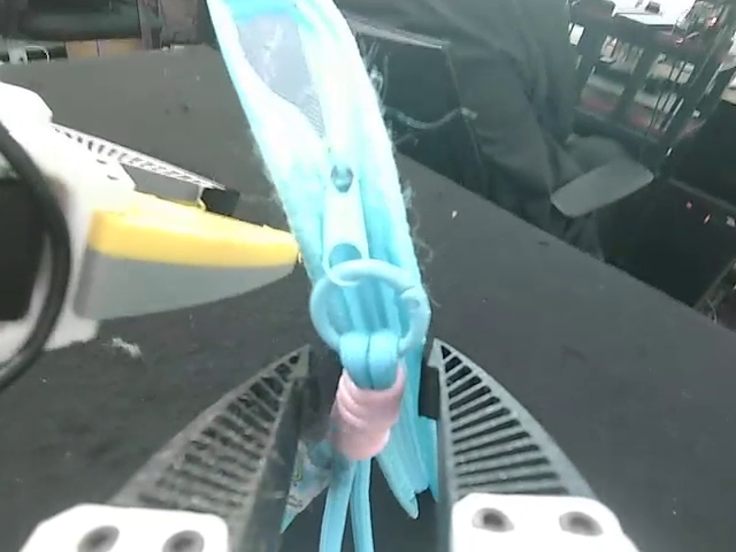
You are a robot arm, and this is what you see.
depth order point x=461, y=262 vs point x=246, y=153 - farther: Point x=246, y=153.
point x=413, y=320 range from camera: 4.7 inches.
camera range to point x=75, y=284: 4.2 inches.
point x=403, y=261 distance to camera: 4.9 inches.
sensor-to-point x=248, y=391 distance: 4.2 inches.
